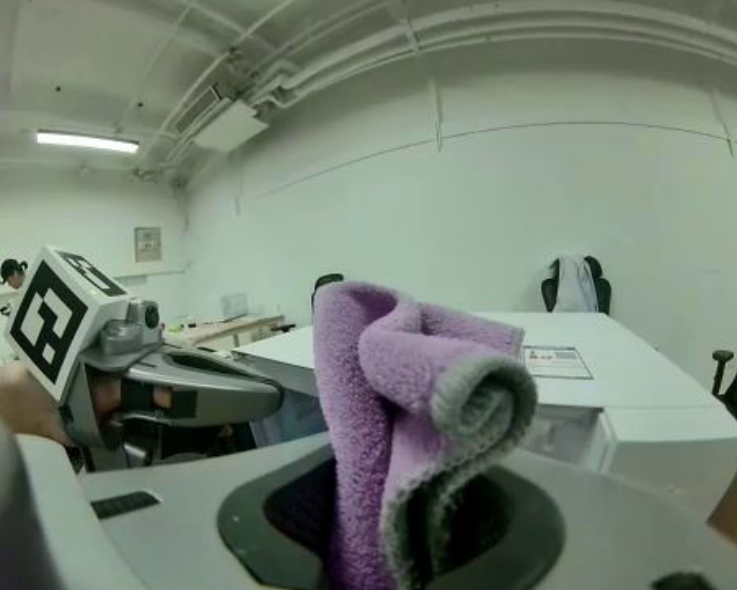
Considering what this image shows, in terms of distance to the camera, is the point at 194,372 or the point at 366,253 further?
the point at 366,253

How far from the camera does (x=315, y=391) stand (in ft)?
0.695

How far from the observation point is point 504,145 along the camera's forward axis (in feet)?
5.053

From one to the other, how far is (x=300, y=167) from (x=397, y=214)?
1284mm

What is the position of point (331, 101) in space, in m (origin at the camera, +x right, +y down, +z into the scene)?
(-0.426, -2.013, 2.251)

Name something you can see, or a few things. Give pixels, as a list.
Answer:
- cloth (401, 385)

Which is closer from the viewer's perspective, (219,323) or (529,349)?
(529,349)

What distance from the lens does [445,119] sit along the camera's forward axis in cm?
173.6

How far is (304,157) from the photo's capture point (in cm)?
246.7

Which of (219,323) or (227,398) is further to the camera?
(219,323)

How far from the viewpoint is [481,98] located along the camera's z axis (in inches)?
61.93

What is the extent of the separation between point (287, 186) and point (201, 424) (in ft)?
9.485

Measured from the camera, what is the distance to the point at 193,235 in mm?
3762

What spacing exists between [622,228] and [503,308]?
1060 mm

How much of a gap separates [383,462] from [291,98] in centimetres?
284.5

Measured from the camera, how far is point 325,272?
2421 mm

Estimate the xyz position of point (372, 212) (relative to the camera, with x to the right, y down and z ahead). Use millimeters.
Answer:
(27, -721, 2122)

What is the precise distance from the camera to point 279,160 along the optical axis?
2650 mm
